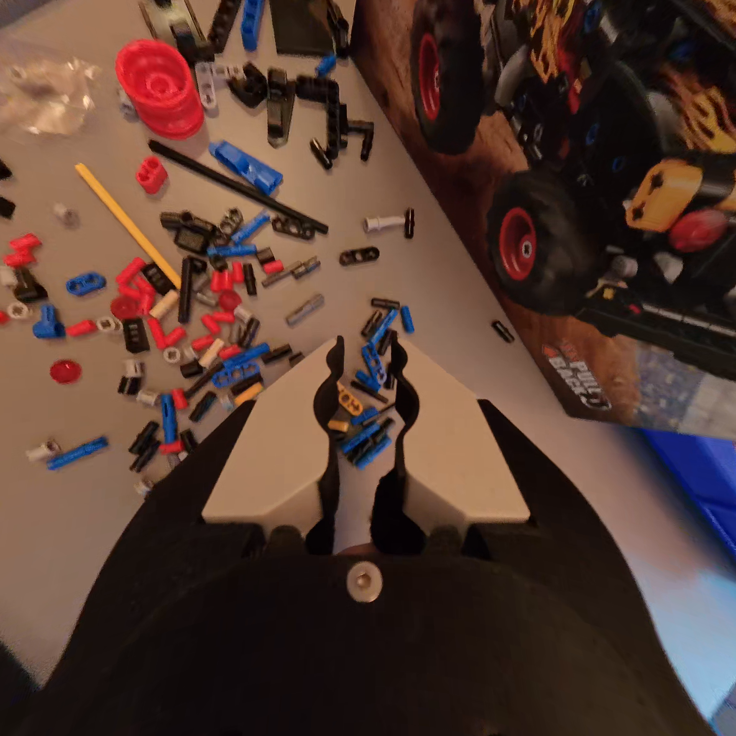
(1) Which is farther away in this picture, the spot at pixel [713, 456] or the spot at pixel [676, 331]? Format: JSON
Solution: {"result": "spot at pixel [713, 456]"}
(2) Estimate how far from the lens the spot at pixel [42, 232] is. Use centimetres. Format: JSON
Solution: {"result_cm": 14.6}
(3) I need to know if the spot at pixel [126, 303] is closer than 28 centimetres to the camera. Format: JSON
Solution: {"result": true}
(4) How far does the camera sit from the spot at pixel [386, 488], in centimetres? Format: JSON
Solution: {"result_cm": 17.5}
